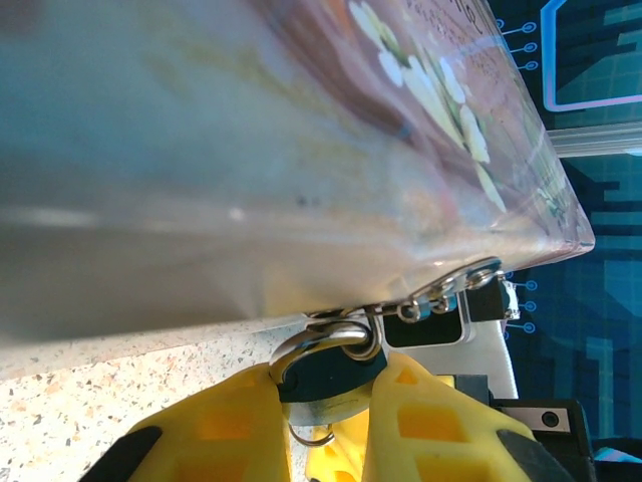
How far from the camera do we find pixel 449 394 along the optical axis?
73 millimetres

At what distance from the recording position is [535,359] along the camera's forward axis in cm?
63.6

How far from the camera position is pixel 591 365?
59.8 centimetres

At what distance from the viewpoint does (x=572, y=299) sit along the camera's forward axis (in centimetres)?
64.1

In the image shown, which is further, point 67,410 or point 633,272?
point 633,272

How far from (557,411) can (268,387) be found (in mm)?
134

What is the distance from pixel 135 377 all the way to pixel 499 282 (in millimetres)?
178

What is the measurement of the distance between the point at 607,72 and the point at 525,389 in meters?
0.505

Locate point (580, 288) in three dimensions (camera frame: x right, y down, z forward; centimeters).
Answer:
(43.0, 8.0, 64.1)

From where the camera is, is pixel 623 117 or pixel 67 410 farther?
pixel 623 117

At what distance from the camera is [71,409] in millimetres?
156

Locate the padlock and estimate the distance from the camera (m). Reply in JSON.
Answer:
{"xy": [323, 374], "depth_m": 0.085}

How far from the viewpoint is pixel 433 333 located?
0.186 meters

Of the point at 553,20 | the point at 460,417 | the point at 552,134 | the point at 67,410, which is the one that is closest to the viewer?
the point at 460,417

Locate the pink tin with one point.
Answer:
(251, 151)

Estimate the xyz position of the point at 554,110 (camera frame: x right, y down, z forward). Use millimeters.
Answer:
(408, -226, 675)

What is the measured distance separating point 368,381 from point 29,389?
135 millimetres

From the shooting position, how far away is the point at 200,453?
0.057m

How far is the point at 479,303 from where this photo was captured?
0.188m
